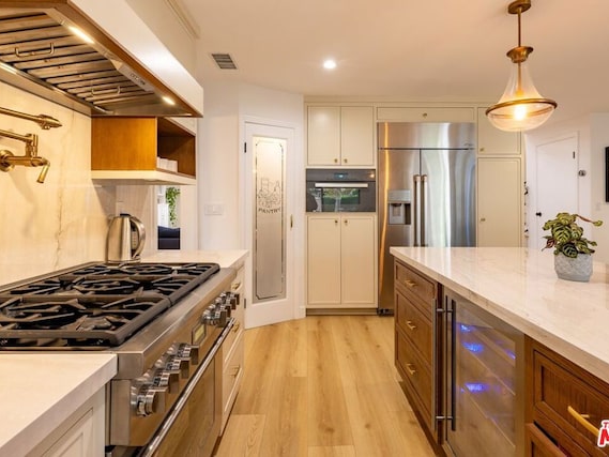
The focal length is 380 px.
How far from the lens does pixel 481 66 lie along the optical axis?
11.3ft

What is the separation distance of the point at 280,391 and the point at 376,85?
3077 mm

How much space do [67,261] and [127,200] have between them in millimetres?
664

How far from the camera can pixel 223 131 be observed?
12.2 ft

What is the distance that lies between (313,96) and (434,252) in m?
2.57

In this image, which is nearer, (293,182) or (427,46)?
(427,46)

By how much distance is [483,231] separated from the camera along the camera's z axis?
171 inches

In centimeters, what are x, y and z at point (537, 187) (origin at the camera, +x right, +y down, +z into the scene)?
(379, -66, 611)

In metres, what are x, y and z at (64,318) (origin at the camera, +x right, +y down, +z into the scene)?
(-0.57, 0.21, 0.91)

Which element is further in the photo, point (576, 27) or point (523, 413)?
point (576, 27)

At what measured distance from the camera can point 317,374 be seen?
2.68 m

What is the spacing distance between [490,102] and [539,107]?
223cm

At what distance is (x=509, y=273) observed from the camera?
1621 mm

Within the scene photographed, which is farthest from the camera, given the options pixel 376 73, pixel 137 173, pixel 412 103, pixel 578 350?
pixel 412 103

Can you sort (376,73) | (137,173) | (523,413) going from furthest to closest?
(376,73)
(137,173)
(523,413)

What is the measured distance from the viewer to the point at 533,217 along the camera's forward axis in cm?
619

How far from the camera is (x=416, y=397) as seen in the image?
1989 millimetres

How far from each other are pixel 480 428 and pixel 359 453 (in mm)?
707

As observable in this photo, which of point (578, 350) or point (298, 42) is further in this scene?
point (298, 42)

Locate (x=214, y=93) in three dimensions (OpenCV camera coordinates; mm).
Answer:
(-884, -1327, 3727)

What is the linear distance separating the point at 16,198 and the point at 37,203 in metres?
0.11

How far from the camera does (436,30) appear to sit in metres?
2.76

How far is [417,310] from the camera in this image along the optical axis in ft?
6.53
